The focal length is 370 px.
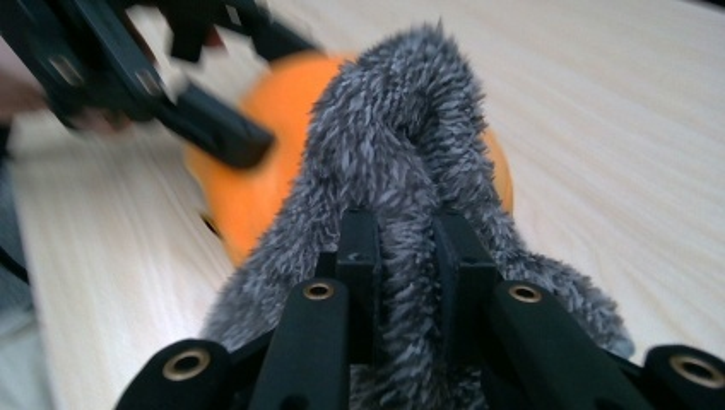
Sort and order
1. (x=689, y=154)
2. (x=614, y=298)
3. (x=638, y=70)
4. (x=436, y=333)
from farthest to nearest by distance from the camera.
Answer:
(x=638, y=70) > (x=689, y=154) > (x=614, y=298) > (x=436, y=333)

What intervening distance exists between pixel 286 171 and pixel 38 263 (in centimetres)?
17.0

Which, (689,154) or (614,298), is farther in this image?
(689,154)

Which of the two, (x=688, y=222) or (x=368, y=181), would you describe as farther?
(x=688, y=222)

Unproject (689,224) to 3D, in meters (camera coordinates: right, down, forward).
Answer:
(0.187, 0.011, 0.211)

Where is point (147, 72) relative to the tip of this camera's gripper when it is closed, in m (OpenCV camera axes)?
(-0.086, -0.054, 0.021)

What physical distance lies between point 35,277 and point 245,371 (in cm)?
21.1

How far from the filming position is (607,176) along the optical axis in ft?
0.771

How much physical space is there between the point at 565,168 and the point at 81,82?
25.5cm

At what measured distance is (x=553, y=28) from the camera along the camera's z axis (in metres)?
0.352

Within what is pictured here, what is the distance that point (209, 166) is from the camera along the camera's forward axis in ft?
0.515

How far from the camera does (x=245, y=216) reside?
14.8cm

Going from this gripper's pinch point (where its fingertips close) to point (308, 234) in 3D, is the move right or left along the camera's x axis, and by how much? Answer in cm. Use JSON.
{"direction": "left", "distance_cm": 2.3}

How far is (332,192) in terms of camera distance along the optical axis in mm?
99

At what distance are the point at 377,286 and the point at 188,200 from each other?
19.6 centimetres

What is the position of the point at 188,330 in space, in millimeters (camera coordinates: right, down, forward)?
(-85, 62, 181)

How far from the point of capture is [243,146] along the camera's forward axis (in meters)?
0.140

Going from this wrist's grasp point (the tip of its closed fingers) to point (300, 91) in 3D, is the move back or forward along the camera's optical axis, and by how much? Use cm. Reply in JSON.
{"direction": "forward", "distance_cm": 4.2}

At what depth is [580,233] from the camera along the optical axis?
210 mm

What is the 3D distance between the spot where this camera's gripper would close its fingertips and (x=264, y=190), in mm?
60

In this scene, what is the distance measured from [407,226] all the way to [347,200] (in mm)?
17

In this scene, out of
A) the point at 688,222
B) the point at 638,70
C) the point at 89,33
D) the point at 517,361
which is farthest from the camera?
the point at 638,70

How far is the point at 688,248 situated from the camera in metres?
0.202

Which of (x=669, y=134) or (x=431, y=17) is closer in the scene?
(x=669, y=134)

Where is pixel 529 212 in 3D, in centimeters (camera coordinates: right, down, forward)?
(9.9, 0.5, 22.0)

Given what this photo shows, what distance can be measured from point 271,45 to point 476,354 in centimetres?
17.4

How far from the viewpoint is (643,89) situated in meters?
0.290
